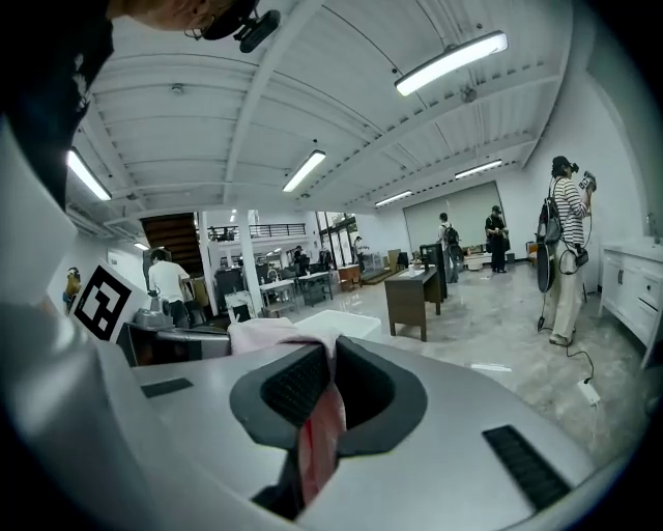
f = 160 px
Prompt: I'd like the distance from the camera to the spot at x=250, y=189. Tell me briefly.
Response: From the viewpoint of this photo, the spot at x=250, y=189 is 3.07 meters away.

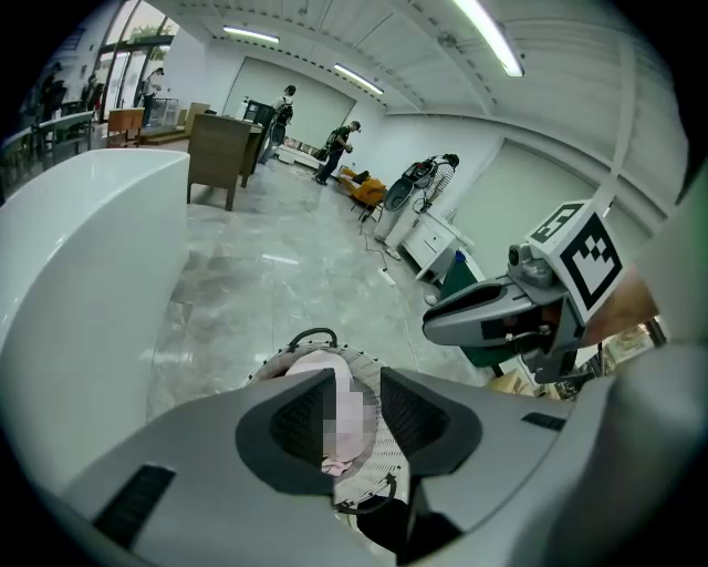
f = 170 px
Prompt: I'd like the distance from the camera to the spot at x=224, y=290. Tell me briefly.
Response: From the viewpoint of this photo, the spot at x=224, y=290 is 0.74 meters away.

